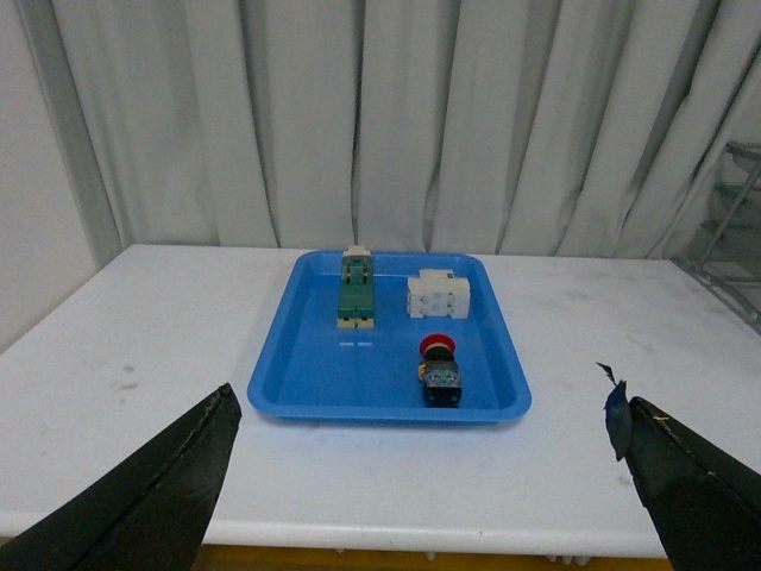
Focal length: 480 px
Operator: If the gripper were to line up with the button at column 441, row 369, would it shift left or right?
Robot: Right for the button at column 441, row 369.
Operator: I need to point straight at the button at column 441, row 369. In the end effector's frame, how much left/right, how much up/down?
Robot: It's 5.1 centimetres right and 22.4 centimetres down.
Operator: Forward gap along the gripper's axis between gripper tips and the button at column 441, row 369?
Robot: 28.3 centimetres ahead.
